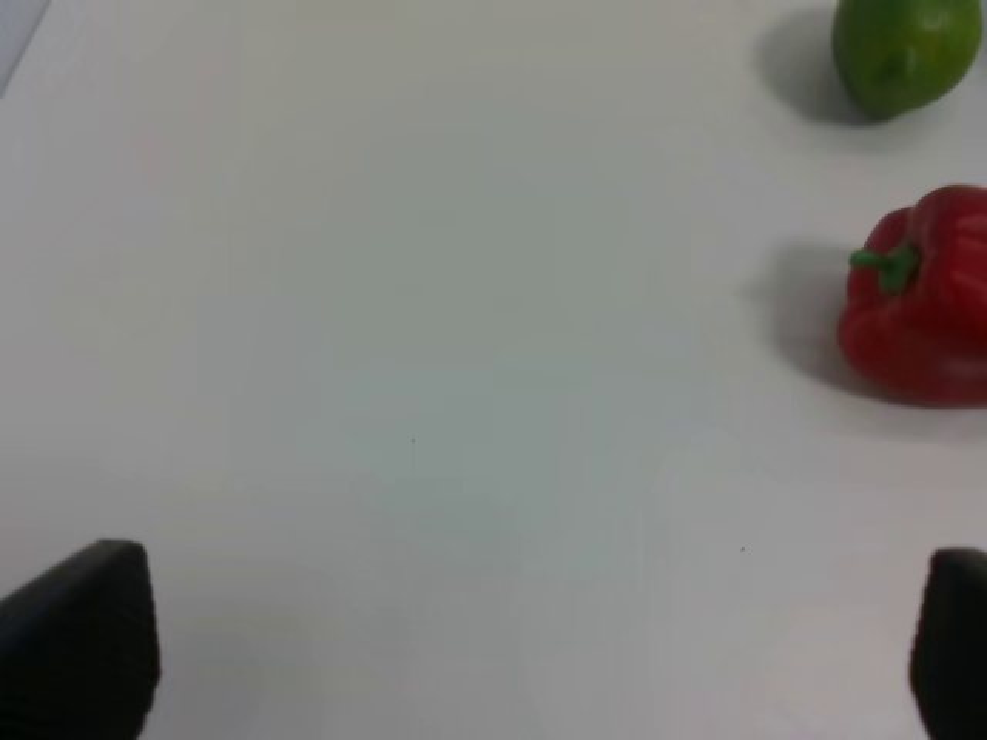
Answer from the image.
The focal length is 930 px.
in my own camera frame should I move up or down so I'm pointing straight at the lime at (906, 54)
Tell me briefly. In the picture, up.
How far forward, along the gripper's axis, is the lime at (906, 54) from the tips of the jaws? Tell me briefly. Around 338 mm to go.
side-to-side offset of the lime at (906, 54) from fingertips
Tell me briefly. Approximately 177 mm right.
